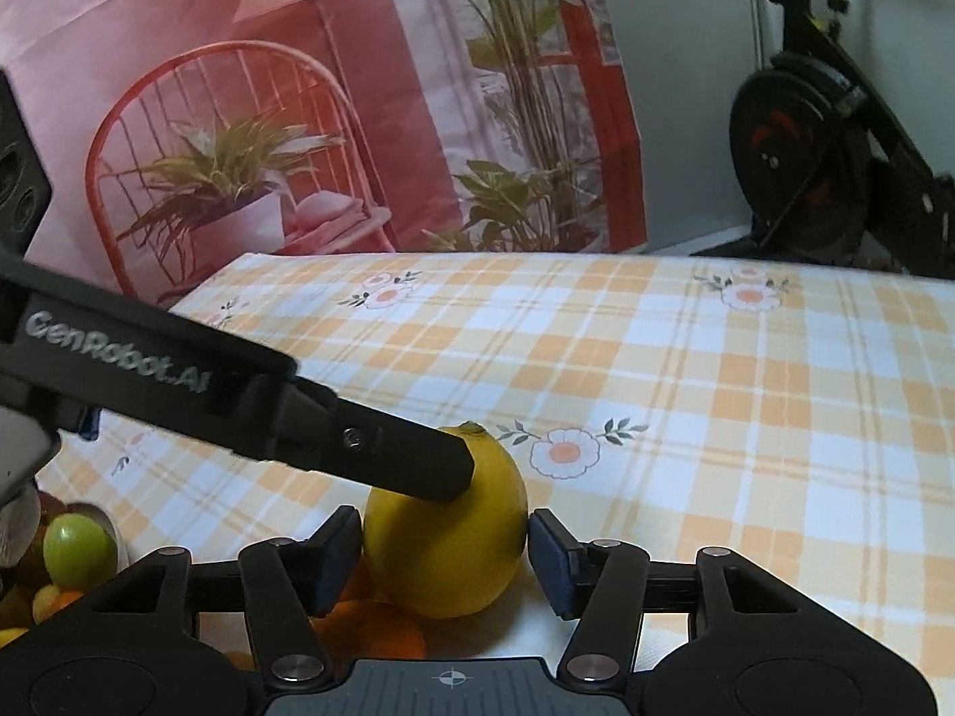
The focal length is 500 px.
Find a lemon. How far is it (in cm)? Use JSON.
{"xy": [441, 560], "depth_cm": 12.5}
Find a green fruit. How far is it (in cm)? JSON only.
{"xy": [78, 550], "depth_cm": 19.5}
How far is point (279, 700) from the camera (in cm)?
5.2
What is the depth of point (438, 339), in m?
0.319
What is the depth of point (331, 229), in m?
0.710
